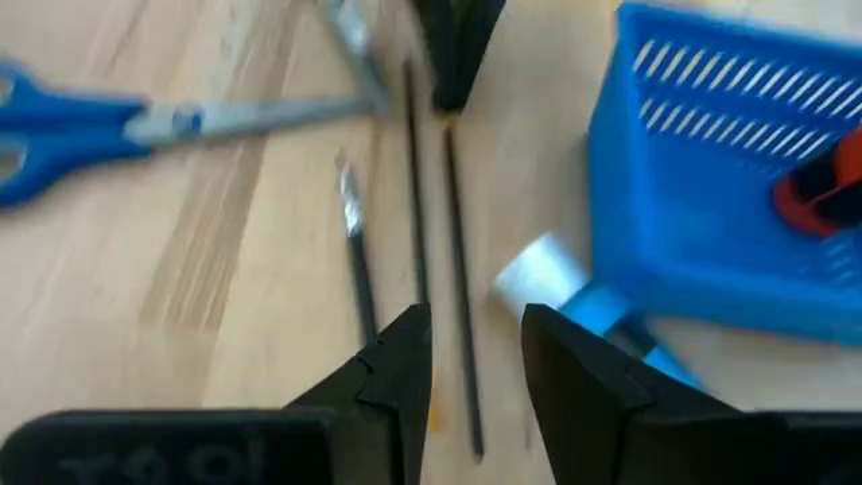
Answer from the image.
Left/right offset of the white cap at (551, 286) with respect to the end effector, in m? right: 0.026 m
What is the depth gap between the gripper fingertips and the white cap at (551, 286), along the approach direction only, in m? approx. 0.025 m
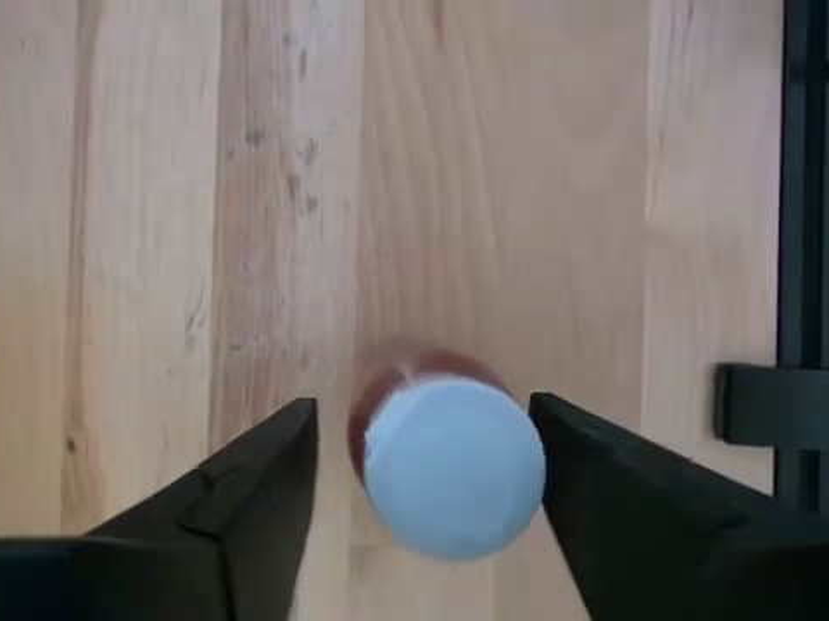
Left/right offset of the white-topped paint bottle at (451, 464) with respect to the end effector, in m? right: 0.003 m
